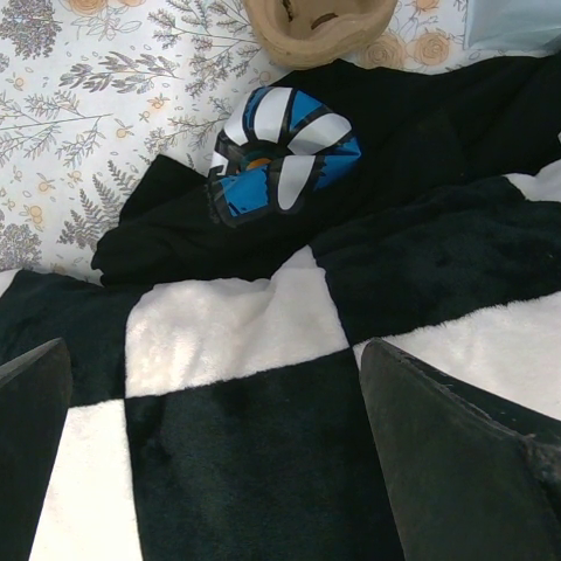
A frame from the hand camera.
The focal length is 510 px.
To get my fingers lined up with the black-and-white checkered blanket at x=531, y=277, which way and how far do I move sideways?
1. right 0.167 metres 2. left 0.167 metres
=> 1
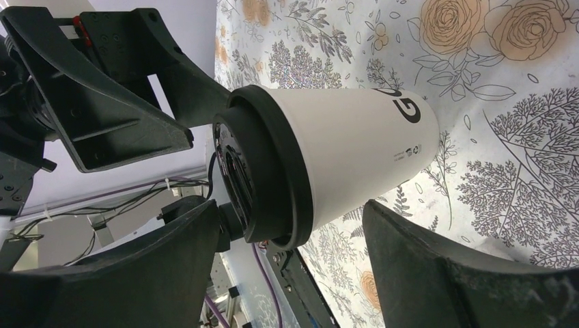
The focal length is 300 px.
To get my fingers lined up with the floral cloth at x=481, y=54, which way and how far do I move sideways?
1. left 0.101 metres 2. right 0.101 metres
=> 2
